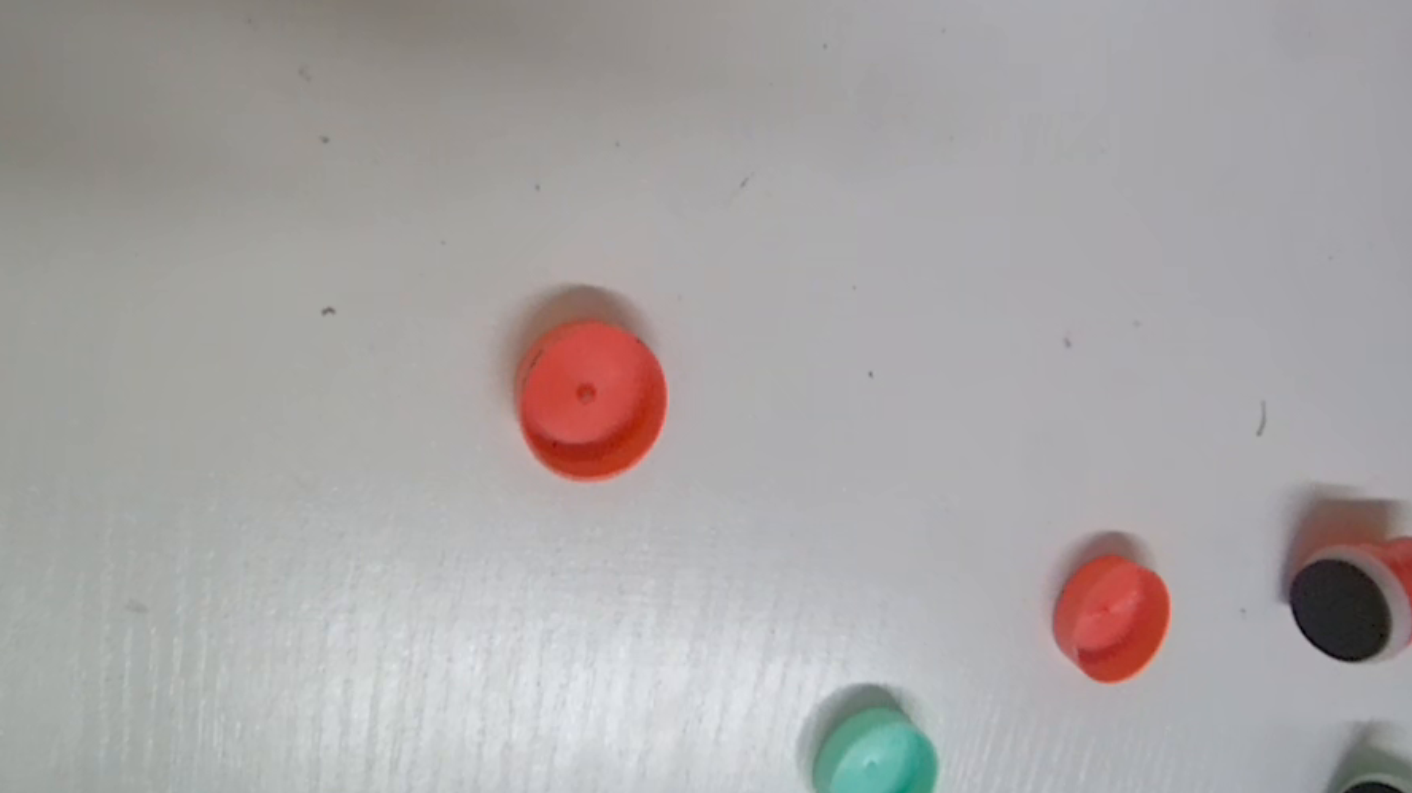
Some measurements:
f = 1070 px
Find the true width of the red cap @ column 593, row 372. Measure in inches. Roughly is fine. 1 inch
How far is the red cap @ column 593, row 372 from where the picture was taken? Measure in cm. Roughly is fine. 19 centimetres
